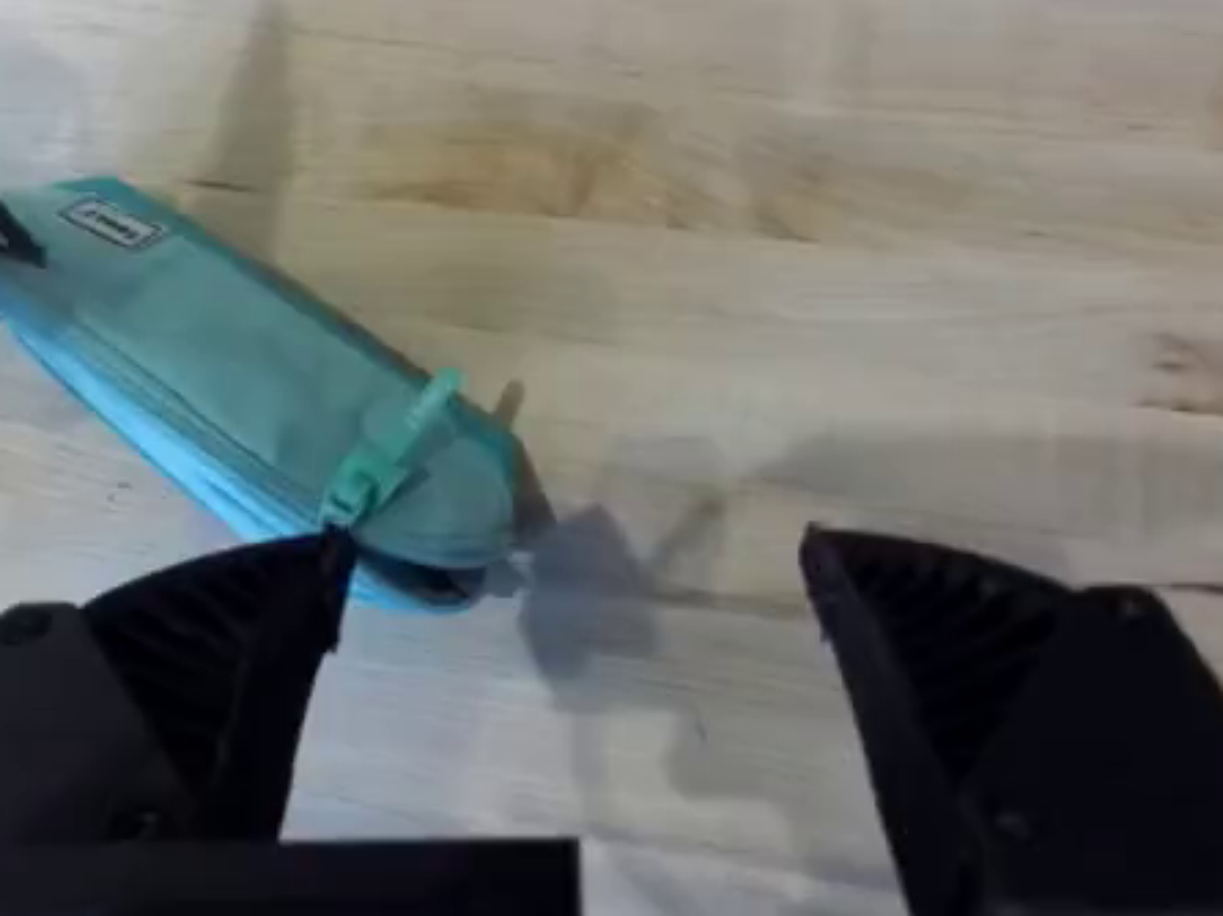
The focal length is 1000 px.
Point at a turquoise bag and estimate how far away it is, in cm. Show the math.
Position in the image: (272, 407)
Endpoints: (15, 261), (509, 547)
Size in the image = sqrt((509 - 15)^2 + (547 - 261)^2) = 571 px
Real size ≈ 18.3 cm
Depth = focal length * real size / size in the image = 1000 * 18.3 / 571 = 32.0 cm
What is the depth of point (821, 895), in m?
0.356
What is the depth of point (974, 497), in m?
0.354
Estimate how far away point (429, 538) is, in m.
0.304
